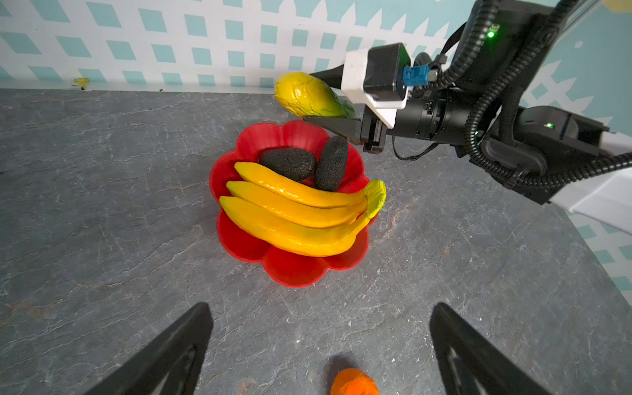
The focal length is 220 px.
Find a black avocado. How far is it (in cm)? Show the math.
Location: (290, 162)
Edges: (265, 151), (313, 171)
Size in pixels = sqrt((313 - 265)**2 + (171 - 151)**2) = 52 px
Physical size ~ 8.3 cm
Depth = focal length * physical size / size in pixels = 220 * 8.3 / 52 = 35.1 cm
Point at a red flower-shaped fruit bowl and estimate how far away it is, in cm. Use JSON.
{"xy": [295, 270], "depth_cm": 29.2}
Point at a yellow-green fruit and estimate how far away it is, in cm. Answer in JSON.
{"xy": [301, 92], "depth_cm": 25.1}
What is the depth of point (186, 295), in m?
0.282
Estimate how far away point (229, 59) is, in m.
0.429
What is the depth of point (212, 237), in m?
0.319
